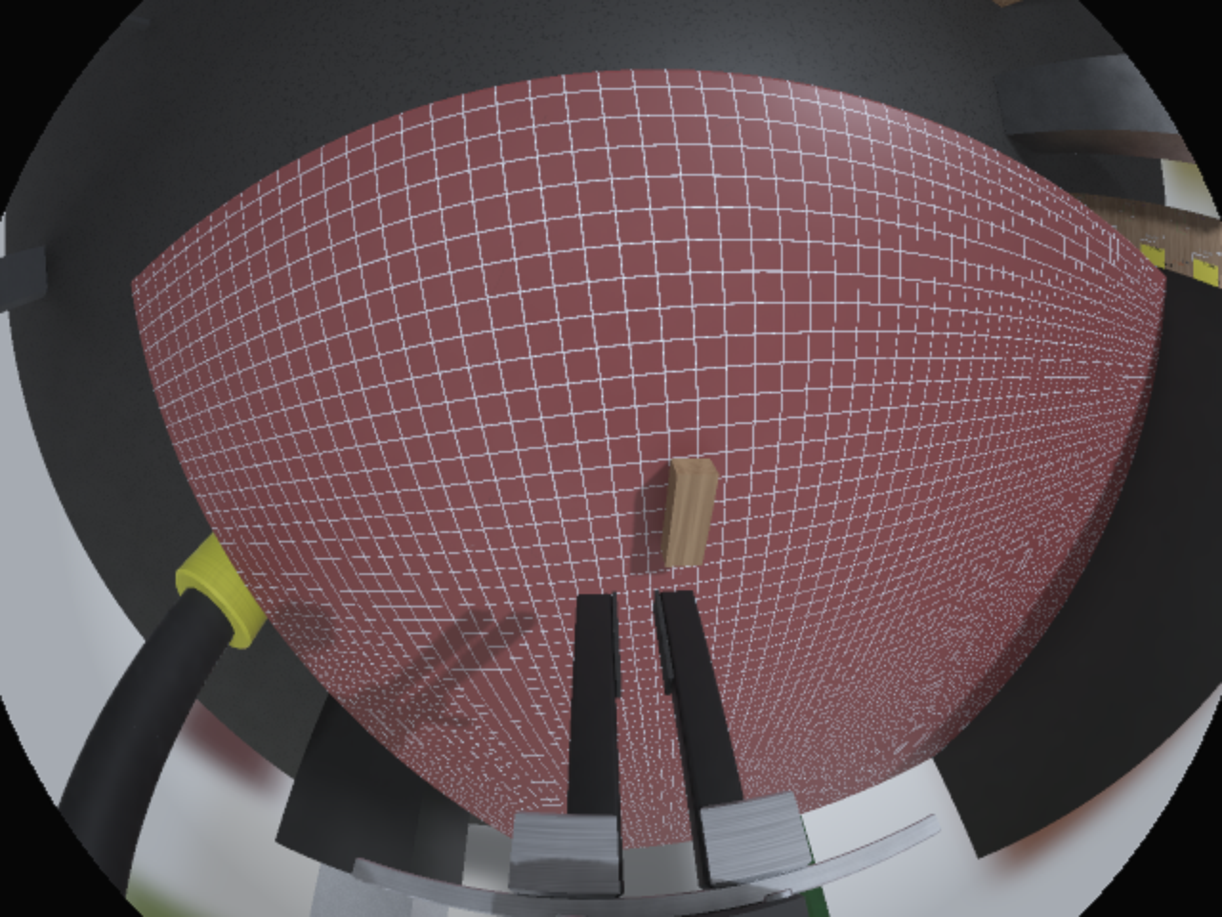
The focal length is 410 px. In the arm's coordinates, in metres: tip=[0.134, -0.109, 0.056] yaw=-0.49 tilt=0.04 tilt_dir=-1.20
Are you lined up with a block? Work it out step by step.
Block: pixel (688, 511)
Going straight down, the gripper lands at: (621, 505)
Offset right in the picture ≈ 0.028 m
Offset up in the picture ≈ 0.005 m
Picture right, in the arm's axes = (cos(yaw), sin(yaw)) = (cos(-0.49), sin(-0.49)) = (0.882, -0.471)
Picture up, in the arm's axes = (-sin(yaw), cos(yaw)) = (0.471, 0.882)
Move = offset right × picture right + offset up × picture up = 0.028 × (0.882, -0.471) + 0.005 × (0.471, 0.882) = (0.027, -0.009) m
New position = tip + move = (0.134, -0.109) + (0.027, -0.009) = (0.161, -0.118) m
Distance to move = √(0.027² + (-0.009)²) = 0.028 m
Lined up (within 0.02 m)? 0.028 ≥ 0.02, so no
